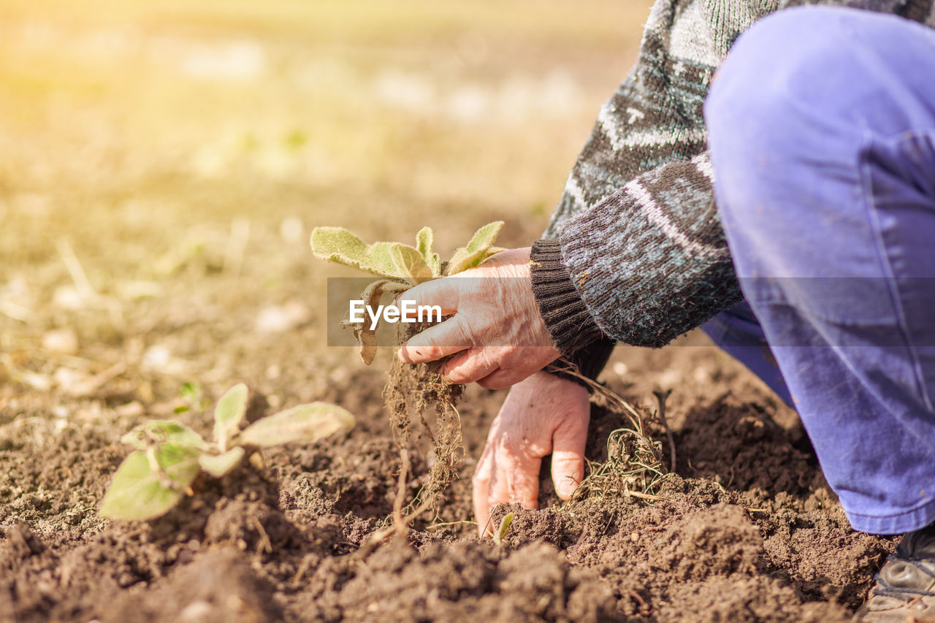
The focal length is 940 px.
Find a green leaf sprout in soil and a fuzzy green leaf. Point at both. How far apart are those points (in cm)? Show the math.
Green leaf sprout in soil: at (407, 378), depth ≈ 80.4 cm
Fuzzy green leaf: at (297, 425), depth ≈ 63.5 cm
Offset in the image plane ≈ 6.6 cm
Depth offset = 80.4 - 63.5 = 16.9 cm
Distance = √(offset in the image plane² + depth offset²) = √(6.6² + 16.9²) = 18.1 cm
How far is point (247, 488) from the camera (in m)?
0.643
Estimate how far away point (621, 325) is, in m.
0.711
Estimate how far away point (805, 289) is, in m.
0.610
